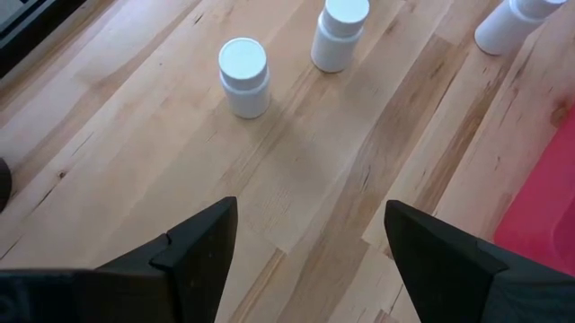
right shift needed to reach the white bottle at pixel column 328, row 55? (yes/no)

Yes

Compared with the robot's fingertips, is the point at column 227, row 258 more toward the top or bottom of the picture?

Bottom

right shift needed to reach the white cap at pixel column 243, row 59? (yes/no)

No

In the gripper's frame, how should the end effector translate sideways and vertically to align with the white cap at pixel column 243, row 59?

Left 4.5 cm, up 5.5 cm

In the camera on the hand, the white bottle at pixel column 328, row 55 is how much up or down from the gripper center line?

Up 5.9 cm

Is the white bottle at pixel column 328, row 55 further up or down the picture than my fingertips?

Up

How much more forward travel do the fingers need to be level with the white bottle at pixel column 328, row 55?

~18.8 cm

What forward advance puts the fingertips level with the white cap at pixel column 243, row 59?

~13.0 cm

